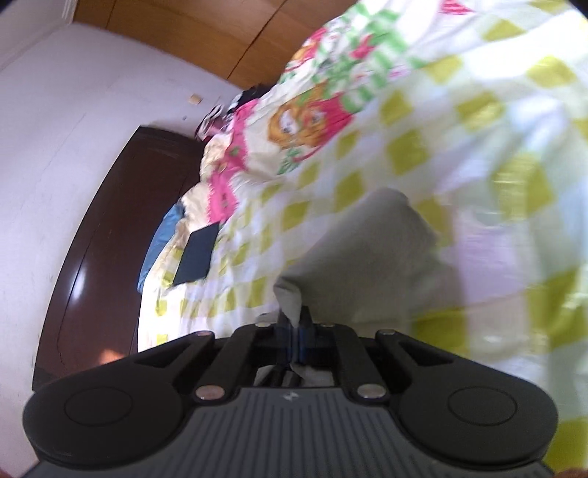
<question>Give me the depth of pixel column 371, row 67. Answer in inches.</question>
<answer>Its depth is about 16.9 inches.</answer>
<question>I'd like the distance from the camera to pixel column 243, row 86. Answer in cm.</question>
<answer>Somewhere near 215.4 centimeters.</answer>
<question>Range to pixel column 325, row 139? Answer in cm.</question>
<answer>Estimated at 53.2 centimeters.</answer>
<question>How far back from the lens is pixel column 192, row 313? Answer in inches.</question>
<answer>Pixel column 192, row 313 sits about 29.1 inches away.</answer>
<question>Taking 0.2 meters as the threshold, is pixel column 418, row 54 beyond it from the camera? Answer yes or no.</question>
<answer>Yes.</answer>
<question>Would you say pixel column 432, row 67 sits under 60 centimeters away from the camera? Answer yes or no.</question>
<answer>Yes.</answer>
